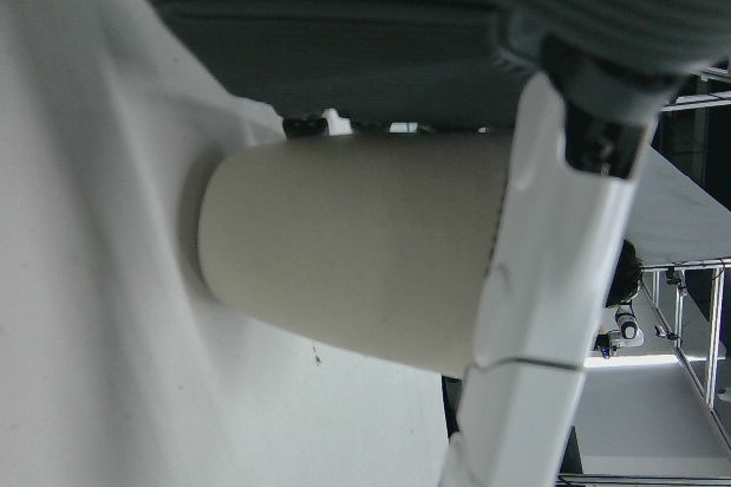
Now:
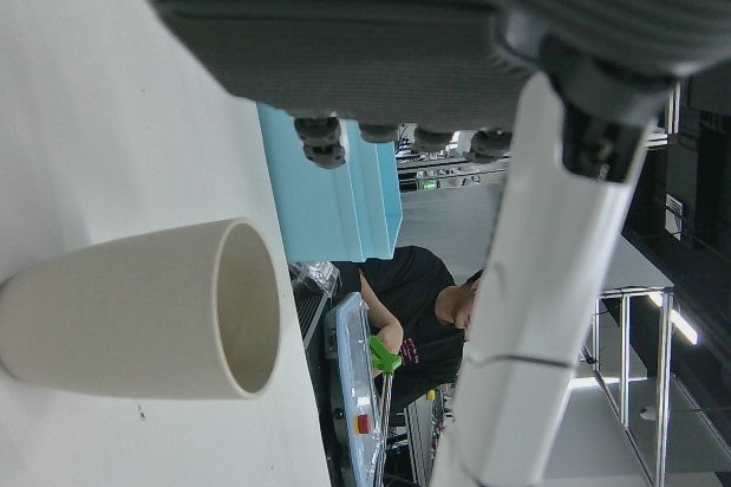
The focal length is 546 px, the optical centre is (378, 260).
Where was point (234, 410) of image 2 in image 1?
[386, 364]
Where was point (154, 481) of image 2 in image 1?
[329, 440]
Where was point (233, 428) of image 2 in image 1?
[386, 384]
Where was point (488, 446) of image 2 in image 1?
moved
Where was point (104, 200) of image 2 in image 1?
hidden
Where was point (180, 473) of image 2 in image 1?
[349, 432]
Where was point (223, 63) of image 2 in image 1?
on the gripper
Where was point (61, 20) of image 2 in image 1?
out of view
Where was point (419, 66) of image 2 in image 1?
on the gripper
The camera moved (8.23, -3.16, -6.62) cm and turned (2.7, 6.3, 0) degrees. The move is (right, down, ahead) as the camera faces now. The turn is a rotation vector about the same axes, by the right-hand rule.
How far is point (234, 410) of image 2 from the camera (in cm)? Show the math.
Same point in image 1: (386, 364)
Lens distortion: small
Without the rotation = (386, 364) rotated by (-2.7, -6.3, 0) degrees = (326, 391)
Disparity in x = 326 − 234 = 92 px
Pixels from centre = 326 − 378 = -52 px
Depth = (focal length × move right − pixels from centre × move ahead) / disparity = (546 × 8.23 − (-52) × (-6.62)) / 92 = (4493.58 − 344.24) / 92 = 4149.34 / 92 = 45.1 cm
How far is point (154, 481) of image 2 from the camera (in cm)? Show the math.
Same point in image 1: (329, 440)
Lens distortion: small
Without the rotation = (329, 440) rotated by (-2.7, -6.3, 0) degrees = (266, 472)
Disparity in x = 266 − 154 = 112 px
Pixels from centre = 266 − 378 = -112 px
Depth = (focal length × move right − pixels from centre × move ahead) / disparity = (546 × 8.23 − (-112) × (-6.62)) / 112 = (4493.58 − 741.44) / 112 = 3752.14 / 112 = 33.5 cm
